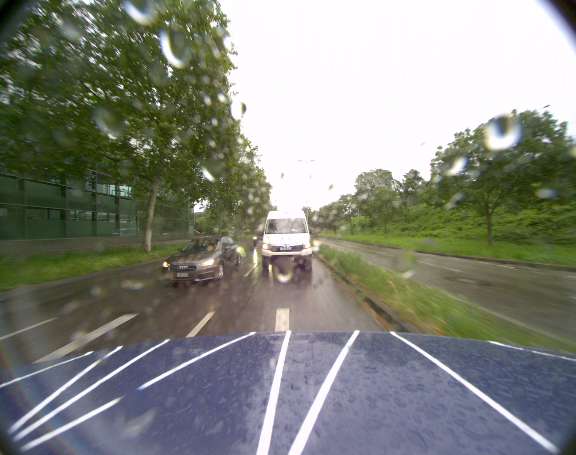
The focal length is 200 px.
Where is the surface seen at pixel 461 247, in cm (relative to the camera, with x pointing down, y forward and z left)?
(130, 1523, -1295)

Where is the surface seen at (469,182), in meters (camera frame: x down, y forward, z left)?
(-3.53, 15.19, -13.53)

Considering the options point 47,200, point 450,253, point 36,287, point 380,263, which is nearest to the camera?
point 36,287

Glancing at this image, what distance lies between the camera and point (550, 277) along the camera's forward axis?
24.2ft

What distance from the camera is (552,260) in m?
8.92

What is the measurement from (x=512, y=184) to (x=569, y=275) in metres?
7.67

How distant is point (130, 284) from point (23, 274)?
395 centimetres

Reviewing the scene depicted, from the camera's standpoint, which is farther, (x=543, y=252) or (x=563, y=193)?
(x=543, y=252)

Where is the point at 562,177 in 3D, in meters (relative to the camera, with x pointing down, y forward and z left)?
(-2.93, 11.28, -15.22)

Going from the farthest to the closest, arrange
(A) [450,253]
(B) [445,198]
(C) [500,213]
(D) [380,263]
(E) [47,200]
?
(E) [47,200] → (C) [500,213] → (B) [445,198] → (A) [450,253] → (D) [380,263]

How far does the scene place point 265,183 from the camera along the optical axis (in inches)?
1087

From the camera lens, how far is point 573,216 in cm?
1395

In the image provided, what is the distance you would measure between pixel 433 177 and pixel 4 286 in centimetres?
2124

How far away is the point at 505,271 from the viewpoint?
27.3 feet

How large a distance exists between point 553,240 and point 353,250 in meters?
12.3

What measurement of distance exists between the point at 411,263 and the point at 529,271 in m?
4.30

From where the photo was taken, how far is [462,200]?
502 inches

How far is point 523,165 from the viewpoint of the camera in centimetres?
1057

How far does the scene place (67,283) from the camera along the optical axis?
6859 millimetres

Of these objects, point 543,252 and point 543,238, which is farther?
point 543,238

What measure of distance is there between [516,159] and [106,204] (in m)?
45.1

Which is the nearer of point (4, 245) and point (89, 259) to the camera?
point (89, 259)

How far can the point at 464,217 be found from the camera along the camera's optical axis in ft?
76.5
